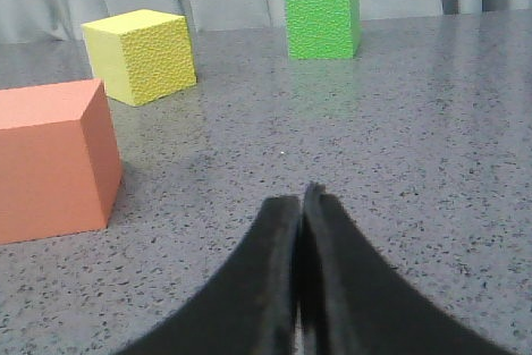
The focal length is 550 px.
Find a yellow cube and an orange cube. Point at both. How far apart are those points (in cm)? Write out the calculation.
Yellow cube: at (141, 49), depth ≈ 43.2 cm
Orange cube: at (34, 151), depth ≈ 26.4 cm
Difference in the image plane ≈ 6.4 cm
Depth difference = 43.2 - 26.4 = 16.8 cm
Straight-line distance = √(difference in the image plane² + depth difference²) = √(6.4² + 16.8²) = 18.0 cm
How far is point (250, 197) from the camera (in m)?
0.301
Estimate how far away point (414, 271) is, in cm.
23.5
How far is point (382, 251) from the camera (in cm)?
24.9
